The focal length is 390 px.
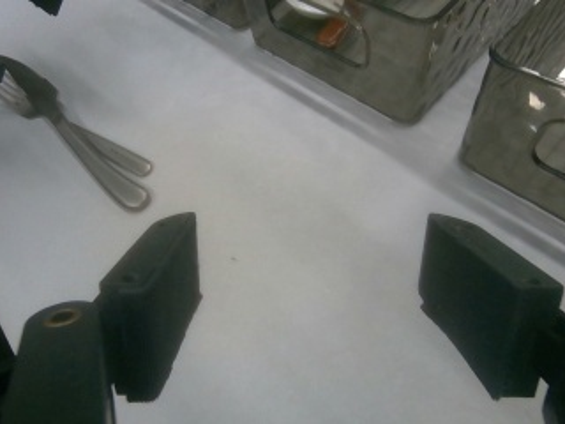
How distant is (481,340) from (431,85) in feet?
0.607

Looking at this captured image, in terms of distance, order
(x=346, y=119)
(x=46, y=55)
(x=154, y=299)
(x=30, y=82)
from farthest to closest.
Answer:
(x=46, y=55) > (x=30, y=82) > (x=346, y=119) > (x=154, y=299)

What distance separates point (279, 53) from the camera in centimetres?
29.0

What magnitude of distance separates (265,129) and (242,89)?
45mm

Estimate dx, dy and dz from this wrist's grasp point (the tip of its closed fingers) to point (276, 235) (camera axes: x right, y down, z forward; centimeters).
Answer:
(-1.0, 0.7, 11.4)

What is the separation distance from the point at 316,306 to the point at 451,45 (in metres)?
0.159

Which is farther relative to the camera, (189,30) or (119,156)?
(189,30)

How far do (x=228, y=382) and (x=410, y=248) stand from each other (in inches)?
4.67

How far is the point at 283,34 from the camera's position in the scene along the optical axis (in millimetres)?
268

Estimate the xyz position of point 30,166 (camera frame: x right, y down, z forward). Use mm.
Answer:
(-193, -34, 288)

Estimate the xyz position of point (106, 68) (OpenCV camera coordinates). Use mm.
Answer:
(-152, -125, 328)

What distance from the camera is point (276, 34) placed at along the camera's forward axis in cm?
27.5

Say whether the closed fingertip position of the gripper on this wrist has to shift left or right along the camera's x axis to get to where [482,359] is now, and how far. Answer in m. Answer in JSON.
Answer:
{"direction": "right", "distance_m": 0.034}

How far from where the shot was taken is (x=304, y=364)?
0.191m

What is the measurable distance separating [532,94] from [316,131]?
12.6cm

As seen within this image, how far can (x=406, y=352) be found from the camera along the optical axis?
0.186 meters

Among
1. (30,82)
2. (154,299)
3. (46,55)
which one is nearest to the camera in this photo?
(154,299)

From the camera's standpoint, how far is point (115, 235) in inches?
9.68

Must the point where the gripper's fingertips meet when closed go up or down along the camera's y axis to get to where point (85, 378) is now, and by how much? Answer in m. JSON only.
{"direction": "down", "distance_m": 0.016}

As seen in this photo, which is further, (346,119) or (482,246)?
(346,119)

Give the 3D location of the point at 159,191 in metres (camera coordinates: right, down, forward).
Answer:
(-0.083, -0.014, 0.256)

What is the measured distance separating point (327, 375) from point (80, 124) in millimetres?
262

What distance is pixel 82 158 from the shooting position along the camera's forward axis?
11.10 inches

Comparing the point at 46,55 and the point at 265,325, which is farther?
the point at 46,55

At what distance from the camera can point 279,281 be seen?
213 mm

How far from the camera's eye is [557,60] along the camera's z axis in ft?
0.816

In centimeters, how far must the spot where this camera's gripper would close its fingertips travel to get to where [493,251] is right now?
5.0
